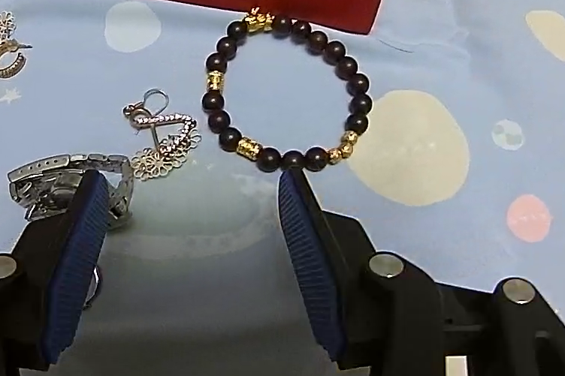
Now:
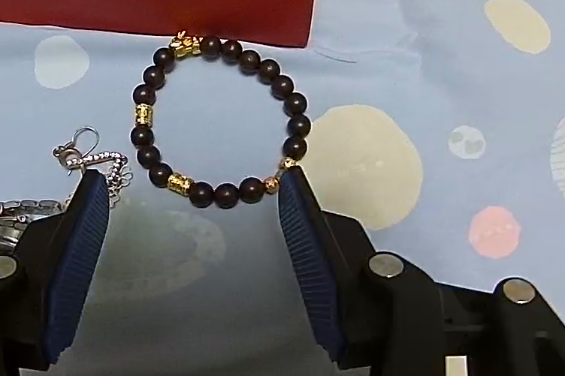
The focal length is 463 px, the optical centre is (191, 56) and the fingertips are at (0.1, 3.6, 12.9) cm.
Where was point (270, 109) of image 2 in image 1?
[335, 87]
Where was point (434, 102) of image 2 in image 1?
[481, 96]
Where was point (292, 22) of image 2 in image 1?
[359, 9]
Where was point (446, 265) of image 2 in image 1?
[488, 244]
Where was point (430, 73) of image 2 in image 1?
[478, 70]
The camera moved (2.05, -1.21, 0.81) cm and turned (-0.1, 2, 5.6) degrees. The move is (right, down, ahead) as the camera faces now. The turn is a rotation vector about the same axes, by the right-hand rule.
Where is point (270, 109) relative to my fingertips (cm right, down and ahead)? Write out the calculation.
Same point in image 1: (335, 87)
Lens distortion: too large to triangulate
Depth ≈ 15.8 cm
Right of the camera = (x - centre x) * depth / focal length = (270 - 191) * 15.8 / 463 = 2.7 cm
Down from the camera = (y - centre y) * depth / focal length = (109 - 56) * 15.8 / 463 = 1.8 cm
Offset = (right, down, depth) - fingertips = (2.7, 1.8, 15.8) - (0.1, 3.6, 12.9) = (2.6, -1.8, 2.9) cm
Between the fingers? no
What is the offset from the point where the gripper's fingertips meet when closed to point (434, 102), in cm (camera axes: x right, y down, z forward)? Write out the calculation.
Same point in image 1: (481, 96)
Lens distortion: too large to triangulate
Depth ≈ 14.9 cm
Right of the camera ≈ 8.7 cm
Down from the camera ≈ 1.6 cm
Offset = (right, down, depth) - fingertips = (8.7, 1.6, 14.9) - (0.1, 3.6, 12.9) = (8.6, -2.0, 2.0) cm
Between the fingers? no
